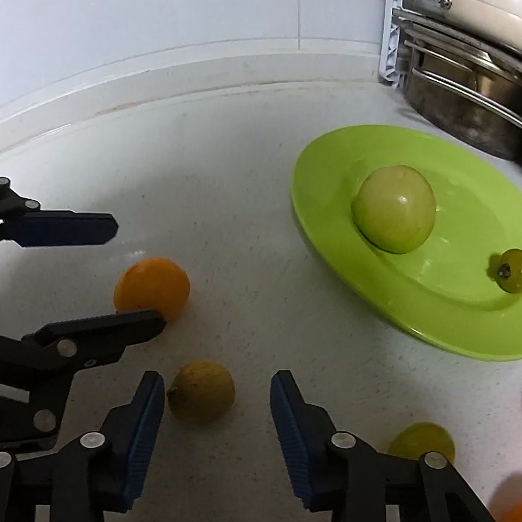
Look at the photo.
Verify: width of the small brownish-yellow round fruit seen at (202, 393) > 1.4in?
No.
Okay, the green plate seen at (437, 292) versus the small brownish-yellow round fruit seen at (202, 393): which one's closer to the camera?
The small brownish-yellow round fruit.
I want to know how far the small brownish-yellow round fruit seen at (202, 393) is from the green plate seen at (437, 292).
13.9cm.
